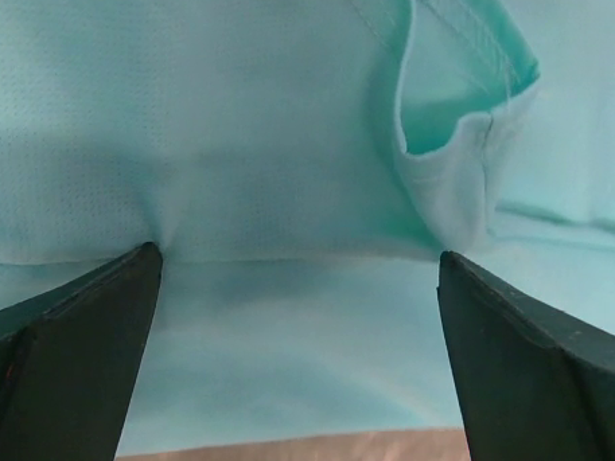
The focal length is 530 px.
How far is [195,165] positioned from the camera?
14.5cm

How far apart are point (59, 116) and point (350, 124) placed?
7.8cm

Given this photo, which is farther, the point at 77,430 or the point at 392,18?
the point at 392,18

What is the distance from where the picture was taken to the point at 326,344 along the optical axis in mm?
193

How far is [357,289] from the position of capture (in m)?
0.187

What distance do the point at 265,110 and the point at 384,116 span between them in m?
0.036

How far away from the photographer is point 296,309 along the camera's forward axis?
0.596 ft

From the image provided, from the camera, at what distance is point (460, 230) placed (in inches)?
7.32

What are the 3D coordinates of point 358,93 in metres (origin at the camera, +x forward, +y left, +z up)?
(0.151, -0.015, 0.040)

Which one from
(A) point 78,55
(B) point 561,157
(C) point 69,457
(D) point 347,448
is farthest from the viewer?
(D) point 347,448

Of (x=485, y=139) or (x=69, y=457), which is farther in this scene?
(x=485, y=139)

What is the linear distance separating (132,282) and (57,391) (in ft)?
0.126

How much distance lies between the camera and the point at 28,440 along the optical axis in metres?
0.088

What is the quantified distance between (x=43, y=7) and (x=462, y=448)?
254 mm

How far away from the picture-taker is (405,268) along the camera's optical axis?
189 mm

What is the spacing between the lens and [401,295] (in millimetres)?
195

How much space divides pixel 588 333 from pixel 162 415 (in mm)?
144

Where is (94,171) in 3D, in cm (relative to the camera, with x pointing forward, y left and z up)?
(13.7, 5.5, 1.6)

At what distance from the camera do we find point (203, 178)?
0.486ft

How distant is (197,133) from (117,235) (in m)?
0.037

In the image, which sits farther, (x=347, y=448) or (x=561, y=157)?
(x=347, y=448)

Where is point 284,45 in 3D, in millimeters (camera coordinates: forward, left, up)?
(138, 6, 50)

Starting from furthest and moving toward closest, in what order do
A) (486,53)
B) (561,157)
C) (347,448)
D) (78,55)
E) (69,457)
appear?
(347,448), (561,157), (486,53), (78,55), (69,457)
